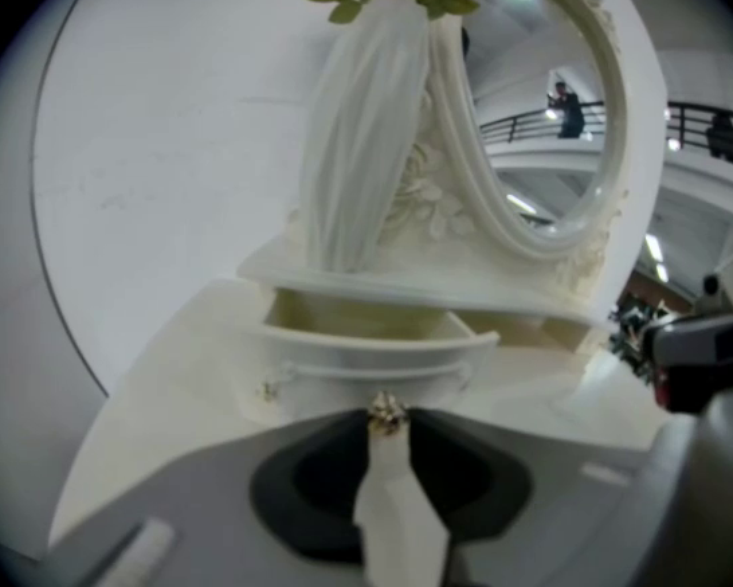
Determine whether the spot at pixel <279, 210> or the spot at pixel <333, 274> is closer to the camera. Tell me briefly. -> The spot at pixel <333, 274> is closest.
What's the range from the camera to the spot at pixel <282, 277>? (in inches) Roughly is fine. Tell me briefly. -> It's about 5 inches away.
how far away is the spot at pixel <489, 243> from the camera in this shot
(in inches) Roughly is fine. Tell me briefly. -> 11 inches or so.
